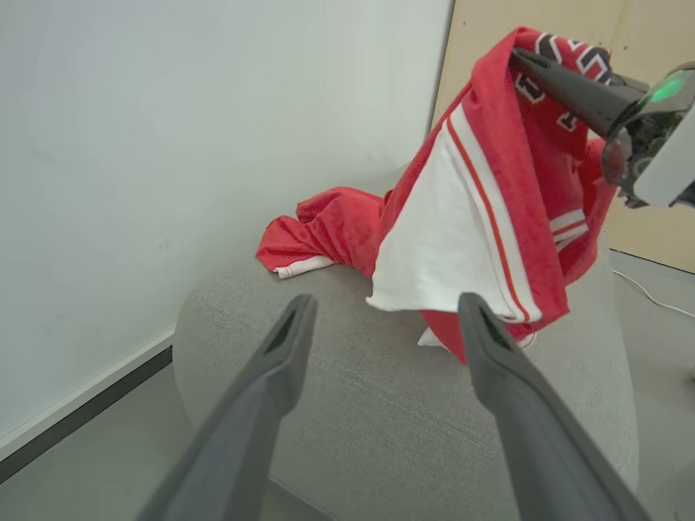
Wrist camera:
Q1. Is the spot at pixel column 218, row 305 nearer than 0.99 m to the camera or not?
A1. yep

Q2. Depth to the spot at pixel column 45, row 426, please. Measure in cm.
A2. 56.1 cm

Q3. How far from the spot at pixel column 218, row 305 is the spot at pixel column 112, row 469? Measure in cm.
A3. 37.9 cm

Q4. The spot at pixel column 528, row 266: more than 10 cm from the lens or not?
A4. yep

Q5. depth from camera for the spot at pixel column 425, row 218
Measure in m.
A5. 0.220 m

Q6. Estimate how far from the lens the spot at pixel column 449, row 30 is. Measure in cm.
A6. 147.7 cm

